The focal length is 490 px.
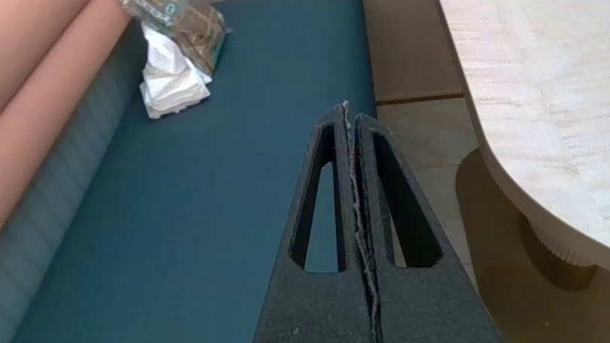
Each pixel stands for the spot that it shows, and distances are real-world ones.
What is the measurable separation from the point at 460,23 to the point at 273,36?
0.769 m

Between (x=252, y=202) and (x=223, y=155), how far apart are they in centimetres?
14.5

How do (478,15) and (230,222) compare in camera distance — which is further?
(230,222)

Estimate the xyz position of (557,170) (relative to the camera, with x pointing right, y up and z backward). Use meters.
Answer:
(0.181, 0.001, -0.350)

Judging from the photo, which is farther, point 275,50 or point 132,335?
point 275,50

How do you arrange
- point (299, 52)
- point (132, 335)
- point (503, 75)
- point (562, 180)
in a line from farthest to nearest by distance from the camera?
point (299, 52) → point (132, 335) → point (503, 75) → point (562, 180)

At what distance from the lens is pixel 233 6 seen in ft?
4.538

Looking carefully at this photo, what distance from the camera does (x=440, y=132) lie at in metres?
1.575

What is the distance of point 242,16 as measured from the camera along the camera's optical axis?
133.4cm

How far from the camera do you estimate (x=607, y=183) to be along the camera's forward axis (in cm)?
33.5

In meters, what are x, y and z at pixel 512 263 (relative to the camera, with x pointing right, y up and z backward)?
(0.480, -0.210, -1.140)

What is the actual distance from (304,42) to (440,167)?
1.921ft

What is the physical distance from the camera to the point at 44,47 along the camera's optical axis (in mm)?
758

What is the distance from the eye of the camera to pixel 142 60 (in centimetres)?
117.0

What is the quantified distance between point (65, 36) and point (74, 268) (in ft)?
1.274

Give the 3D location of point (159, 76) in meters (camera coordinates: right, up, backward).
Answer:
(-0.314, 0.206, -1.043)

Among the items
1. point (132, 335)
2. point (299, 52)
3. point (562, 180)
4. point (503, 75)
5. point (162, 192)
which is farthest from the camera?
point (299, 52)

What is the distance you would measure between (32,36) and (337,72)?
23.26 inches

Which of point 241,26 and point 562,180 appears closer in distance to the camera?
point 562,180

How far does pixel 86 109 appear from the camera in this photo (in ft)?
3.066

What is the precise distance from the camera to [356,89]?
1.020 m

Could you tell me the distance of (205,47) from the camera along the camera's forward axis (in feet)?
3.652

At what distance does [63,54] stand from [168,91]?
0.837 feet
